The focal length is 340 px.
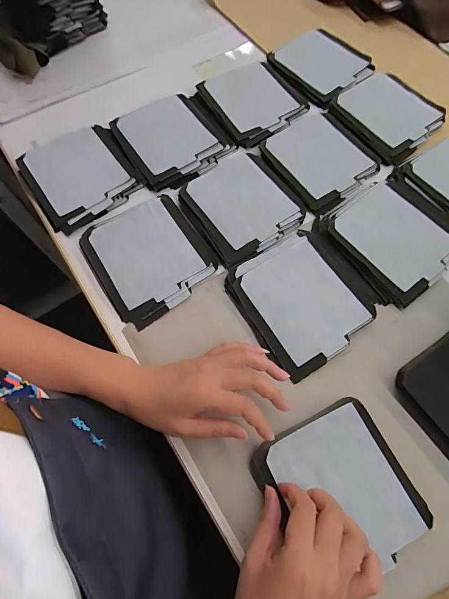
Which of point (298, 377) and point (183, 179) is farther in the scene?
point (183, 179)

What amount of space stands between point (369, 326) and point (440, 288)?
99mm

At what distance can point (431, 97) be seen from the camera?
1.693 ft

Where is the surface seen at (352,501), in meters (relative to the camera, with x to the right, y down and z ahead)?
(0.121, 0.190, 0.323)

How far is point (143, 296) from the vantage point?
1.332 feet

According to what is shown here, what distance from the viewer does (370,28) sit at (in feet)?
2.016

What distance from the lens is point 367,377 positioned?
0.381 metres

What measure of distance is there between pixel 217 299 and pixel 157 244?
106mm

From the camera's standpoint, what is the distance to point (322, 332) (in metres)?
0.389

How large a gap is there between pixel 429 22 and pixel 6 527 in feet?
2.862

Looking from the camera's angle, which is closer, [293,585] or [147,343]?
[293,585]

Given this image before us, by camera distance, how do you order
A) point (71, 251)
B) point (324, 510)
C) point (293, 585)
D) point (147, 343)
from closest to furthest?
point (293, 585) < point (324, 510) < point (147, 343) < point (71, 251)

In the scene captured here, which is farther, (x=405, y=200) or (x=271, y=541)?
(x=405, y=200)

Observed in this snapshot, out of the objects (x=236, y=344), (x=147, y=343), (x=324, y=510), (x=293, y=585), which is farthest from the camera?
(x=147, y=343)

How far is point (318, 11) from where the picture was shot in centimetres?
65.5

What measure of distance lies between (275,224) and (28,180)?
340 millimetres

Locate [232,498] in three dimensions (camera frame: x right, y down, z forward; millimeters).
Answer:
(7, 193, 332)

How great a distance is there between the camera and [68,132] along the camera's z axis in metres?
0.503

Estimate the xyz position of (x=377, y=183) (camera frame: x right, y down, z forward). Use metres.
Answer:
(0.213, -0.161, 0.479)

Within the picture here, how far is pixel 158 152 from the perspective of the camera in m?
0.483

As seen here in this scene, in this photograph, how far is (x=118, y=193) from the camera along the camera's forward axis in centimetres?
46.5

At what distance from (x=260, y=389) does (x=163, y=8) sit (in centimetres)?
73.2

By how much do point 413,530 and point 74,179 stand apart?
551 millimetres
